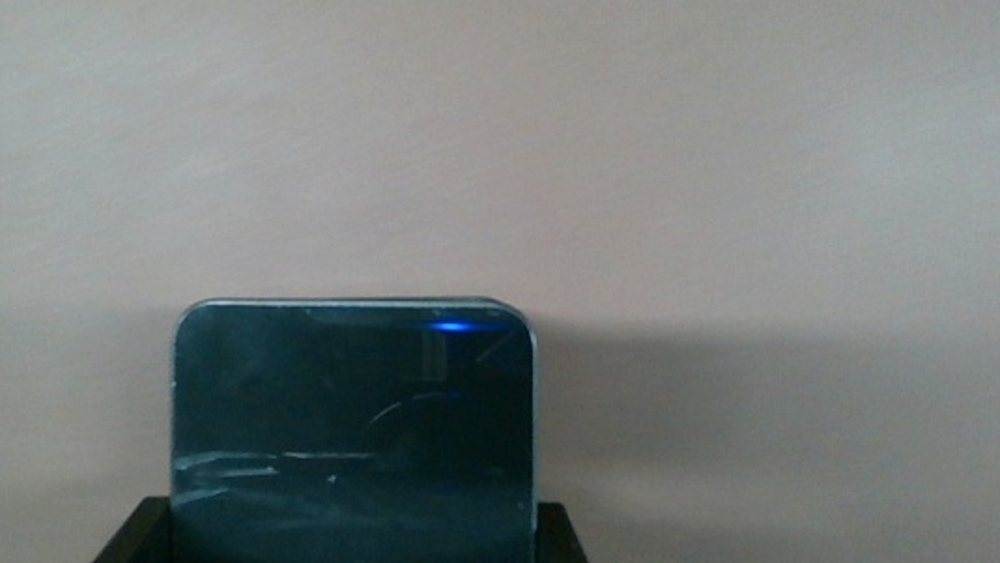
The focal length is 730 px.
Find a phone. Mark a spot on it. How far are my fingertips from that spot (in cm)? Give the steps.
Where the fingertips would meet: at (358, 530), depth ≈ 16.4 cm
Phone: at (354, 436), depth ≈ 14.5 cm
Ahead = object depth − fingertip depth = 14.5 − 16.4 = -1.9 cm
Right of the fingertips ≈ 0.0 cm
Down from the fingertips ≈ -2.6 cm
Distance = √(ahead² + right² + down²) = √((-1.9)² + 0.0² + (-2.6)²) = 3.2 cm
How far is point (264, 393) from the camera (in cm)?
14.6
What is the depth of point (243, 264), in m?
0.180
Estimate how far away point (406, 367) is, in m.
0.145
